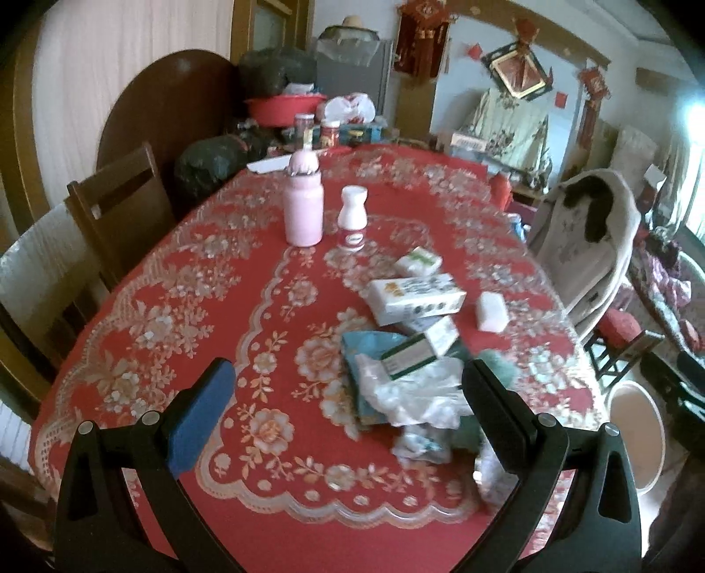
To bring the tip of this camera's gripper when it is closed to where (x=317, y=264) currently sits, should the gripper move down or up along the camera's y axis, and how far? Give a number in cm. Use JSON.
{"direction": "up", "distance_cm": 7.4}

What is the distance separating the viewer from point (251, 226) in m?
0.522

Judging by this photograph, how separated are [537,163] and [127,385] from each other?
3.358 metres

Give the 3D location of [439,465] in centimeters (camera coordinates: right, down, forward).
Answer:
(8.9, 17.4, 21.4)

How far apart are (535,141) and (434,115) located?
1.150 m

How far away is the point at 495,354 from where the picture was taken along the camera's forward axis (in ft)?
0.842

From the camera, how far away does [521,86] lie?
1792mm

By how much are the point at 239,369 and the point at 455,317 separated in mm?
297

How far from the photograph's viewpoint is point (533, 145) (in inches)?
82.70

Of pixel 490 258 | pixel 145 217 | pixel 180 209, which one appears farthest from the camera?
pixel 180 209

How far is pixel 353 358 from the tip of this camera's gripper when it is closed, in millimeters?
159

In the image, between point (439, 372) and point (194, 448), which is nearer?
point (194, 448)

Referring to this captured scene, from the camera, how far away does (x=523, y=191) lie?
2.374 meters

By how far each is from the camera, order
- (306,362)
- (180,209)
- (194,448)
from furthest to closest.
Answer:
(180,209), (306,362), (194,448)

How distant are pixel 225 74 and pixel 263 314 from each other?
1.518 metres

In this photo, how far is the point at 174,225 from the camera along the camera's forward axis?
847mm

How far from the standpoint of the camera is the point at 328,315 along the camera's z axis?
0.356 meters

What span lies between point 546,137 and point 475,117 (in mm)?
881

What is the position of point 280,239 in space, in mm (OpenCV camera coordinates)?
(-127, -91, 490)

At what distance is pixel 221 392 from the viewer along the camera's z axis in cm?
9.6

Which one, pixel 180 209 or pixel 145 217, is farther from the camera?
pixel 180 209

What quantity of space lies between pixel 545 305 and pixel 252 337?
48.9cm

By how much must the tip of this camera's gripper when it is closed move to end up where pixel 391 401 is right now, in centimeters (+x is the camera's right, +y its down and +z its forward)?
(3.6, 6.2, 8.5)

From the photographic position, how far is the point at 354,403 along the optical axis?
0.874 feet

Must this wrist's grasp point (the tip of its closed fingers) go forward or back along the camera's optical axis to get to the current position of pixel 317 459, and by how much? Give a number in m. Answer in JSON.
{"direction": "forward", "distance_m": 0.086}

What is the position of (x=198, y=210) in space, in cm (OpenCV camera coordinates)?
(-37.1, -19.3, 57.9)

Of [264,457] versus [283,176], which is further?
[283,176]
